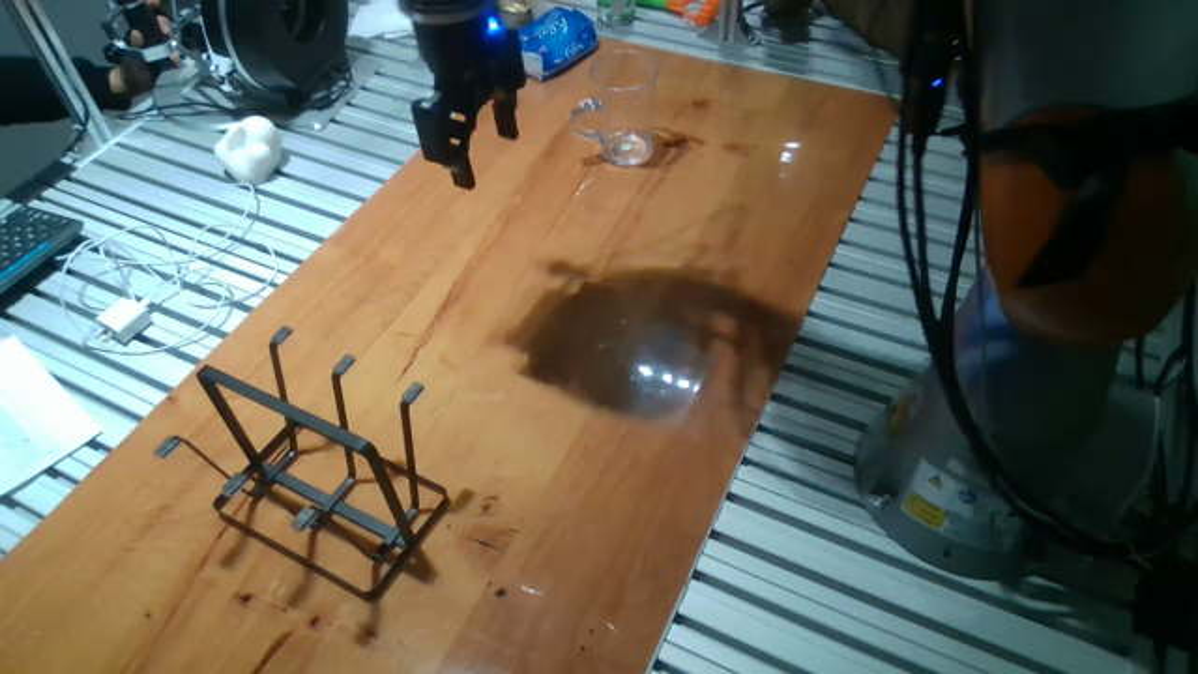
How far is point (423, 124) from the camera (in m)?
0.742
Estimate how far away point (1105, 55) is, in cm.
45.0
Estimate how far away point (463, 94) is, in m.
0.754
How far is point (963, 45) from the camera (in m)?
0.517
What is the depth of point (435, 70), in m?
0.733
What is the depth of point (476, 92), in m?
0.756
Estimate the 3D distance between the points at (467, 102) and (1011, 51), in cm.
44.9
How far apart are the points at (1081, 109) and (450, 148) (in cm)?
49.0
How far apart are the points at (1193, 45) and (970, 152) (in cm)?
11.9
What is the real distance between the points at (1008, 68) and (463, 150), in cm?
45.8
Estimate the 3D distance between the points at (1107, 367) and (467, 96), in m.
0.538
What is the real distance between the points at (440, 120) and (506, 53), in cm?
11.7
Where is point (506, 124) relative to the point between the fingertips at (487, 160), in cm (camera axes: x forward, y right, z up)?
0.8, 1.7, 3.7
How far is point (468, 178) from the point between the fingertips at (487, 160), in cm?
4.6
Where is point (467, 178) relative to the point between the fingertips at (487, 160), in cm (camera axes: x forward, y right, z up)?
-3.6, -1.5, -2.5
